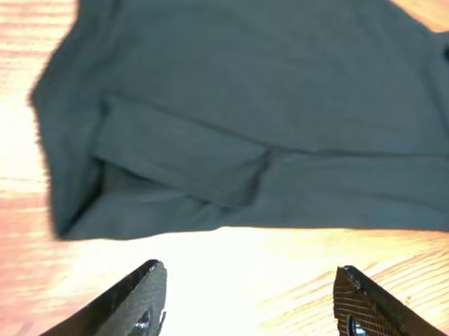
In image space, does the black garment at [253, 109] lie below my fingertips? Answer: No.
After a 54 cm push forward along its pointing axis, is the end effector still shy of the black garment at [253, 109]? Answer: No.
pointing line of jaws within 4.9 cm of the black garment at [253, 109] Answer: Yes.
